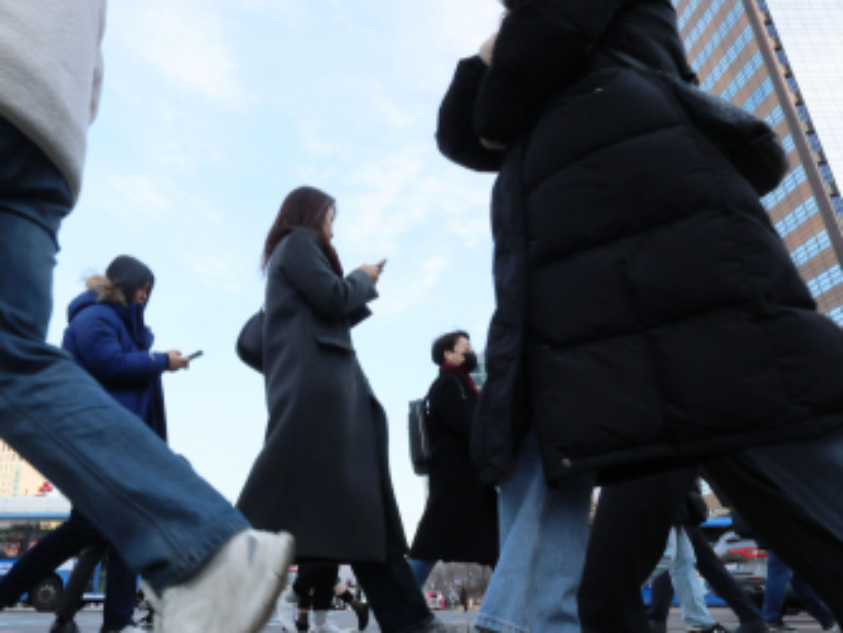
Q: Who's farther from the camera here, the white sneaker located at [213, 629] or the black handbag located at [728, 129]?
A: black handbag
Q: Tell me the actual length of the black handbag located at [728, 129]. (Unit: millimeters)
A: 299
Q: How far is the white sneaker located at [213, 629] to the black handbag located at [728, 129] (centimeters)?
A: 96.7
